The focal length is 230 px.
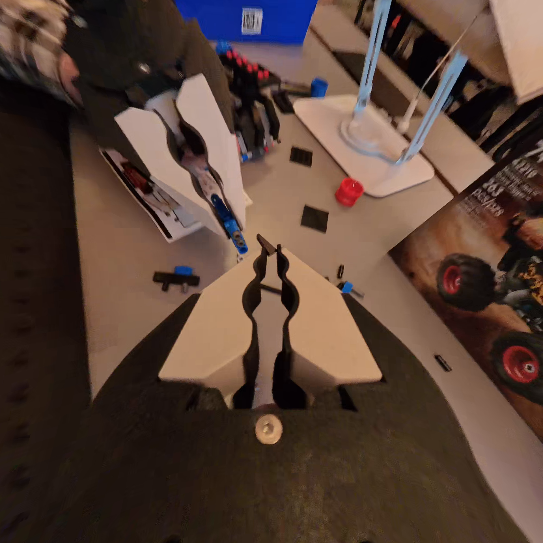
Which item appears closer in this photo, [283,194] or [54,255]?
[54,255]

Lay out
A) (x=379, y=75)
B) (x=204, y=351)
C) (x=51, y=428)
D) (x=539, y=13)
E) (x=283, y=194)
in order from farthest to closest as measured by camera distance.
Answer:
(x=379, y=75), (x=283, y=194), (x=539, y=13), (x=51, y=428), (x=204, y=351)

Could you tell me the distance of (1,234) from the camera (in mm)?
177

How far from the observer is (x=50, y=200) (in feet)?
0.668

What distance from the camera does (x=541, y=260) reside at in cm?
16.7

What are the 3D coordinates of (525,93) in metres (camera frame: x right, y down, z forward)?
(0.185, -0.130, 0.166)

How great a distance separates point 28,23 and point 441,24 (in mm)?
346

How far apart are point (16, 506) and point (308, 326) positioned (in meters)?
0.183

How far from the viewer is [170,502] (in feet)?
0.130

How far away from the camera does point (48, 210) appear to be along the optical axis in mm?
198

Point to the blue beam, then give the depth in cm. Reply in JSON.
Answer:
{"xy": [226, 220], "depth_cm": 16.3}

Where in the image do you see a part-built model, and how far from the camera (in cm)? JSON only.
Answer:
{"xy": [255, 117], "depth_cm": 25.0}

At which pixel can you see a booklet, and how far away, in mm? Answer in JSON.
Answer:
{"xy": [152, 194], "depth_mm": 246}

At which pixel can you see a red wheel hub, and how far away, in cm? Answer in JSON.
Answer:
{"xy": [349, 191], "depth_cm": 29.6}

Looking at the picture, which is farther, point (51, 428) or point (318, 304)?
point (51, 428)

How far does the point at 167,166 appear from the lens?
0.150 m

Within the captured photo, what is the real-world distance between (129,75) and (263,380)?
0.231 metres

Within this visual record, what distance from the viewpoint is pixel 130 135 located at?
14.7cm

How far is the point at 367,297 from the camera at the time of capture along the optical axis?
0.245 meters

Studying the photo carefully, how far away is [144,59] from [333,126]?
31.6 centimetres

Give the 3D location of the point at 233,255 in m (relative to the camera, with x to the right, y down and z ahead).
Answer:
(-0.039, -0.016, 0.235)
